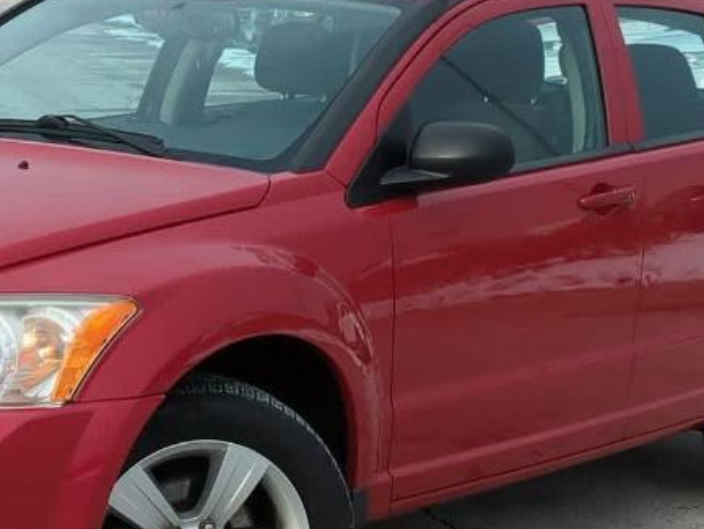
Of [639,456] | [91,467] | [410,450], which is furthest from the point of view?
[639,456]

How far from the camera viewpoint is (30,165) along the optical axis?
4.17 metres

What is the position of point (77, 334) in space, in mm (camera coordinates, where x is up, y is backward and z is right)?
(-140, -3507, -551)

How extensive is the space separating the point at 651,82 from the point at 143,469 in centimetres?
227

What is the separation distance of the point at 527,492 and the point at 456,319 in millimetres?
1597

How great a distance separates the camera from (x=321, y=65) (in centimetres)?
450

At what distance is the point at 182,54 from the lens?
15.6ft

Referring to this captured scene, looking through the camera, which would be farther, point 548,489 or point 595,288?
point 548,489

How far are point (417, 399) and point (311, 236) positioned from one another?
21.8 inches

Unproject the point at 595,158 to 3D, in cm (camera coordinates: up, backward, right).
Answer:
(29, -492, 66)

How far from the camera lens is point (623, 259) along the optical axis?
4934mm

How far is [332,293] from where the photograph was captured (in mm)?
4018

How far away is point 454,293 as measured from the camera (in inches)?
173

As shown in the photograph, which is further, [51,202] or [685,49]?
[685,49]

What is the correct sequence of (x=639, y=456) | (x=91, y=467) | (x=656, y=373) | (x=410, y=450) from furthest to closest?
(x=639, y=456)
(x=656, y=373)
(x=410, y=450)
(x=91, y=467)

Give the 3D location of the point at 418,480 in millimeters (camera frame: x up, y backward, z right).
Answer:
(-538, -4405, 165)

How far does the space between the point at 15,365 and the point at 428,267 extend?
4.02 ft

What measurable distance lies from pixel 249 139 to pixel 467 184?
0.56m

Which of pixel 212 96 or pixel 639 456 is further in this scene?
pixel 639 456

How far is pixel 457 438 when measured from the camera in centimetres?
449

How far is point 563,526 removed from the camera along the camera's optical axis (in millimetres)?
5492

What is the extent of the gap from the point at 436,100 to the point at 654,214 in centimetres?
88

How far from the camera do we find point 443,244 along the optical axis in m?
4.35
